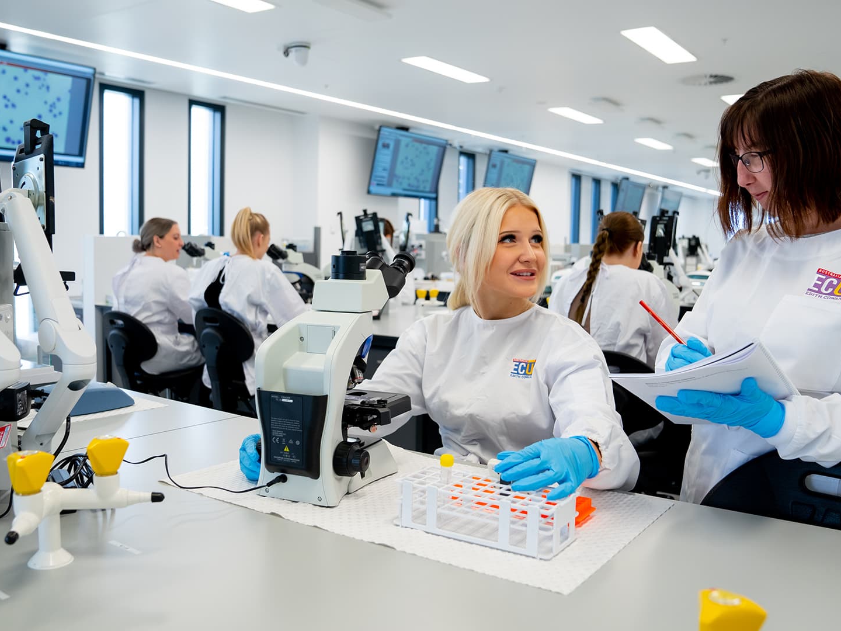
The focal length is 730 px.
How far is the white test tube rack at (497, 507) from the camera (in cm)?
111.7
